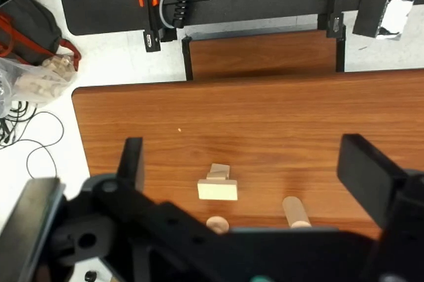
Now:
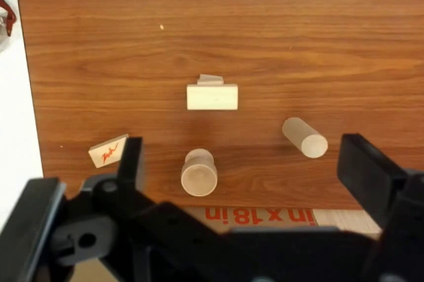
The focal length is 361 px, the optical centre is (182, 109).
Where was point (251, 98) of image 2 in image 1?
[254, 181]
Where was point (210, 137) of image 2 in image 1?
[223, 207]
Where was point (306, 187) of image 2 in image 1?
hidden
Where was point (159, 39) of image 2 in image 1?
[178, 138]
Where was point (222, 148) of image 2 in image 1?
[235, 216]
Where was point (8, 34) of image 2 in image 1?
[76, 70]
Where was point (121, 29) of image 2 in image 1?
[149, 131]
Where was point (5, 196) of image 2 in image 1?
hidden
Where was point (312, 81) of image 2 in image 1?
[304, 170]
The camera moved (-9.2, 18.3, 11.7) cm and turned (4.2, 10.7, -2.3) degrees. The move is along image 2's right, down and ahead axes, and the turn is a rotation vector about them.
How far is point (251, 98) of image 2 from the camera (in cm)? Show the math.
Same point in image 1: (254, 181)
Lens distortion: small
With the camera's turn undone = (254, 181) rotated by (-4.2, -10.7, 2.3) degrees = (183, 209)
Parallax in y = 209 - 98 = 111 px
Pixels from centre = 209 - 109 = 100 px
Depth = (focal length · move down - pixels from centre · move ahead) / parallax = (361 · 18.3 - 100 · 11.7) / 111 = (6606.3 - 1170) / 111 = 5436.3 / 111 = 49.0 cm
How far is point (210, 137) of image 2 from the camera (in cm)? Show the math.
Same point in image 1: (223, 207)
Lens distortion: small
With the camera's turn undone = (223, 207) rotated by (-4.2, -10.7, 2.3) degrees = (151, 236)
Parallax in y = 236 - 137 = 99 px
Pixels from centre = 236 - 109 = 127 px
Depth = (focal length · move down - pixels from centre · move ahead) / parallax = (361 · 18.3 - 127 · 11.7) / 99 = (6606.3 - 1485.9) / 99 = 5120.4 / 99 = 51.7 cm
